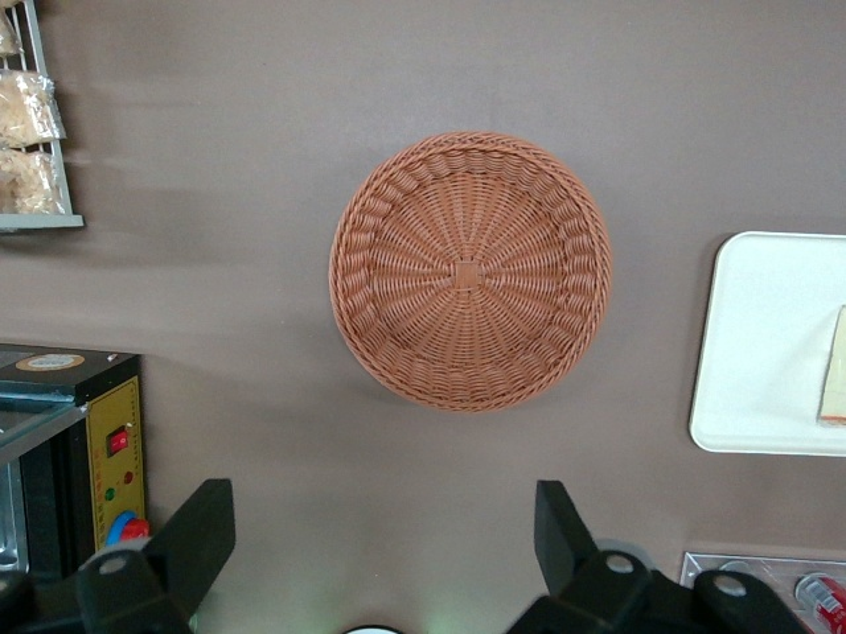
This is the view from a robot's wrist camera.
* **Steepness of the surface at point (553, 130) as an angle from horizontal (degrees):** 0°
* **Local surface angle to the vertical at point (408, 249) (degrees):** 88°
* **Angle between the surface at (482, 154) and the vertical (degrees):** 26°
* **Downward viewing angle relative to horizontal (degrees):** 79°
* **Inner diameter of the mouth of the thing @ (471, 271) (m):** 0.276 metres
